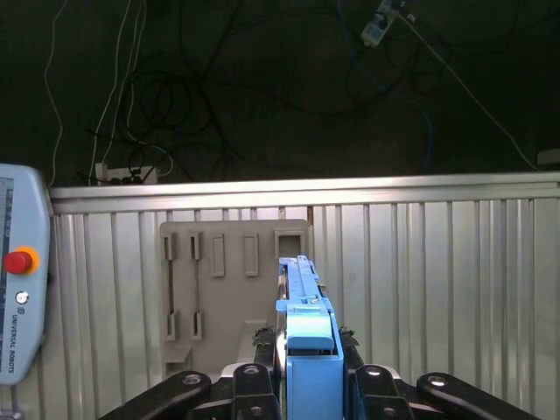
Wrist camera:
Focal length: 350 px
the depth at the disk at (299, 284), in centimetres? 20.0 centimetres
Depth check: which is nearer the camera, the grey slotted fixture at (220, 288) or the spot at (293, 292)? the spot at (293, 292)
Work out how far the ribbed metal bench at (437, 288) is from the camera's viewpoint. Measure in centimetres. 49.4 centimetres
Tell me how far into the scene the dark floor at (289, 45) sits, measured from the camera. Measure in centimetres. 127.7 centimetres
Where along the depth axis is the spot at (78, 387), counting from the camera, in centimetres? 49.8 centimetres
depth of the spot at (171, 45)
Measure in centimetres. 129.2 centimetres
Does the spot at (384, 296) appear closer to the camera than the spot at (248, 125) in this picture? yes
